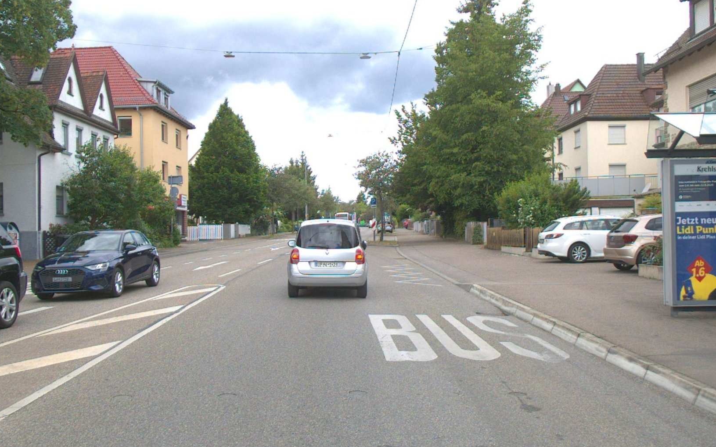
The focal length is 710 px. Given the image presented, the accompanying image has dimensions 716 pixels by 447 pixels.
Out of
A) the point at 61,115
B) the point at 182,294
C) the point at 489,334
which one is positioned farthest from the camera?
the point at 61,115

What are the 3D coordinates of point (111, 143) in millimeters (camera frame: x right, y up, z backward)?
(-14580, 4499, -41625)

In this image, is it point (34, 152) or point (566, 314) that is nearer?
point (566, 314)

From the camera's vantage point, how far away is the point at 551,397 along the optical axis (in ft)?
20.7

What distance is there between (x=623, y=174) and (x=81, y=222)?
37.3 meters

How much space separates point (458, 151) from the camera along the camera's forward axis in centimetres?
4129

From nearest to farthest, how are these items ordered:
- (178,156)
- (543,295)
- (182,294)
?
(543,295) → (182,294) → (178,156)

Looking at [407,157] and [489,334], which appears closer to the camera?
[489,334]

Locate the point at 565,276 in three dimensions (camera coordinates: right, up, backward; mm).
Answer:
(5216, -1259, -17953)

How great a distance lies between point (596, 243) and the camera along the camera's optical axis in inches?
923

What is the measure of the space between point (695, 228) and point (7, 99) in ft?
84.6

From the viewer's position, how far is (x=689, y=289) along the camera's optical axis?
1021cm

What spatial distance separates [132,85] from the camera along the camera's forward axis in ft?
167

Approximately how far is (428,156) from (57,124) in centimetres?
2059

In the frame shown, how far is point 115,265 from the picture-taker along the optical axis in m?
15.4

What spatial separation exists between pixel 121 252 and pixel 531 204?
18.0 metres

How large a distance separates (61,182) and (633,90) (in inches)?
1628

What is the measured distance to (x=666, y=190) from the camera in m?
10.3

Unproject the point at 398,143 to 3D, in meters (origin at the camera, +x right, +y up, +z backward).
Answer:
(2.61, 4.88, -45.51)

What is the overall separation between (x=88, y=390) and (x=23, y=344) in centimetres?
337

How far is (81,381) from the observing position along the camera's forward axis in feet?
22.4

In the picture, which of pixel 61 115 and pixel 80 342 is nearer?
pixel 80 342

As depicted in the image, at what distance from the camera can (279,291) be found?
15.9 m
